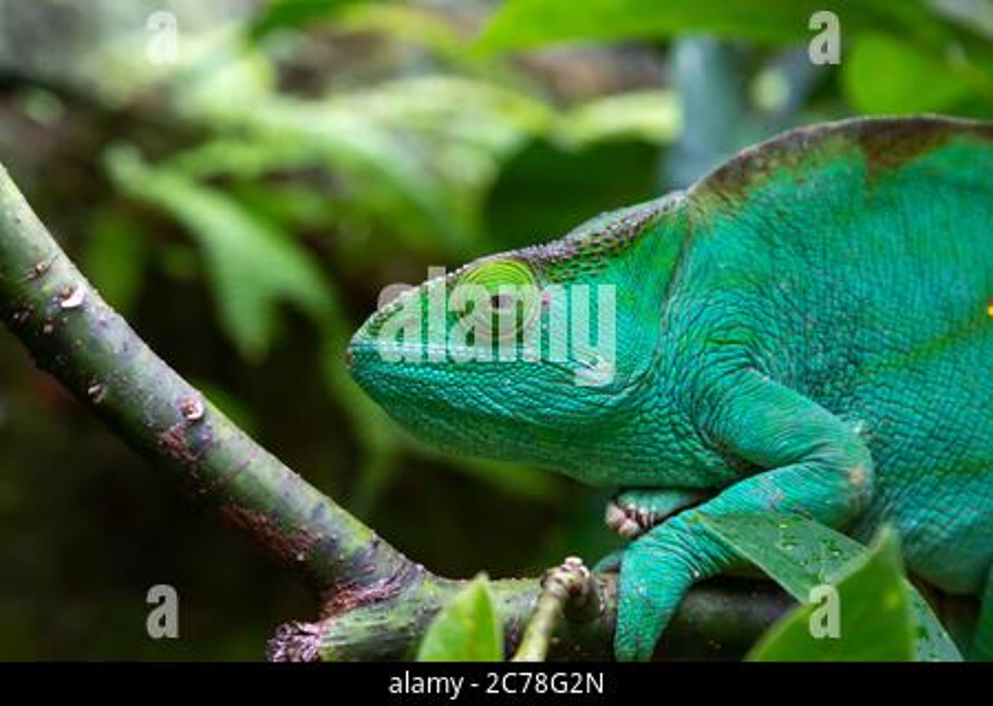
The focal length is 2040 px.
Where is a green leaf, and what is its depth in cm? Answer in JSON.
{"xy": [817, 565], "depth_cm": 39.6}
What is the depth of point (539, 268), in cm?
47.0
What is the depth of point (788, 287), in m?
0.480
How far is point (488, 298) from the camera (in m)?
0.462
